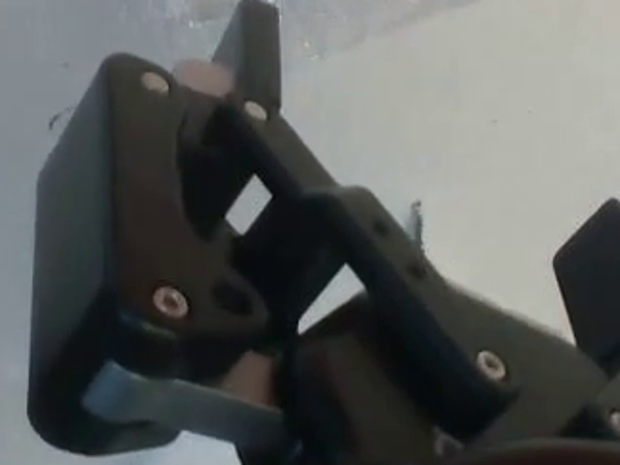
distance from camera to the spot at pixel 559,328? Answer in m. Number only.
0.569
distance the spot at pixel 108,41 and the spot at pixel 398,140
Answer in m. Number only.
0.124
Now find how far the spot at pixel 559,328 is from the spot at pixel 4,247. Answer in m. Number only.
0.265
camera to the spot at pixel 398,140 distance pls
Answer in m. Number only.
0.479
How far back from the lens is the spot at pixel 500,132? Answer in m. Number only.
0.480
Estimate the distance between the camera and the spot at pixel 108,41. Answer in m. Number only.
0.438
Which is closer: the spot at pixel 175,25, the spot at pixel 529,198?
spot at pixel 175,25
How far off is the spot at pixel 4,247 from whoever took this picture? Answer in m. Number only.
0.508
